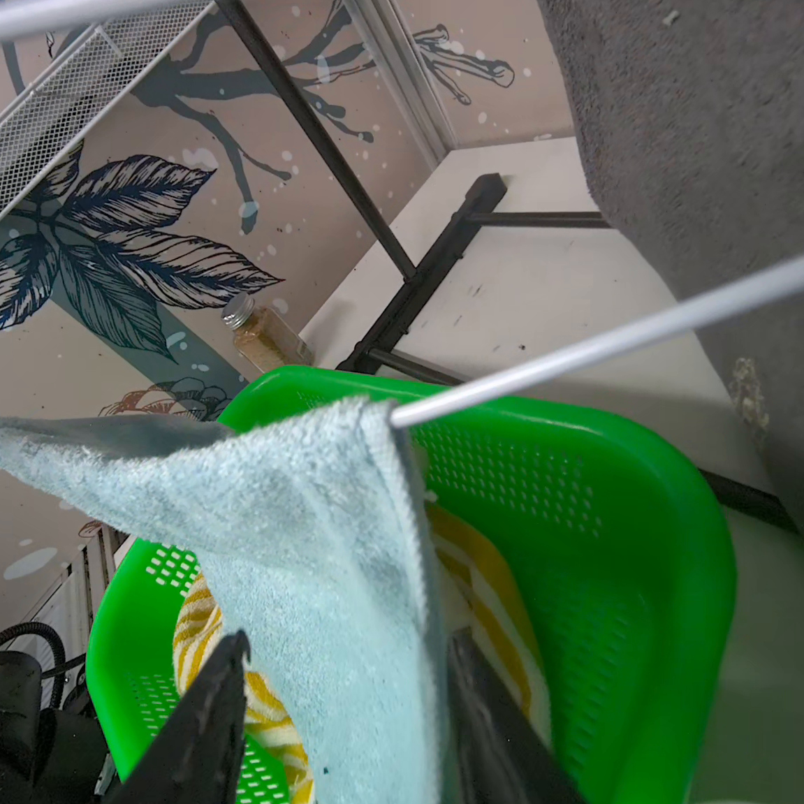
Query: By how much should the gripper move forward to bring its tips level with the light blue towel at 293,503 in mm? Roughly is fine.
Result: About 26 mm.
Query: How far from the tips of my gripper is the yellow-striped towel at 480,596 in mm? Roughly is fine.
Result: About 199 mm straight-line.
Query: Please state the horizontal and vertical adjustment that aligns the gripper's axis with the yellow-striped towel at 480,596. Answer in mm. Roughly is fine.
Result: Move 76 mm right and 131 mm down.
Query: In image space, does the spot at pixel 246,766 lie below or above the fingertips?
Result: In the image, the spot at pixel 246,766 is below the fingertips.
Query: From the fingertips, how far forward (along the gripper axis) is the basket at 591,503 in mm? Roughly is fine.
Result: 132 mm more.
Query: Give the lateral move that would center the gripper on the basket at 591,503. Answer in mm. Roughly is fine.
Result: Something like 127 mm right.
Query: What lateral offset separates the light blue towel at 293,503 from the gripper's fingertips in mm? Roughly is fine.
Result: My estimate is 13 mm left.
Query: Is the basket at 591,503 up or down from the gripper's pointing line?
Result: Move the gripper down.
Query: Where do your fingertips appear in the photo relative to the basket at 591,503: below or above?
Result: In the photo, the fingertips are below the basket at 591,503.
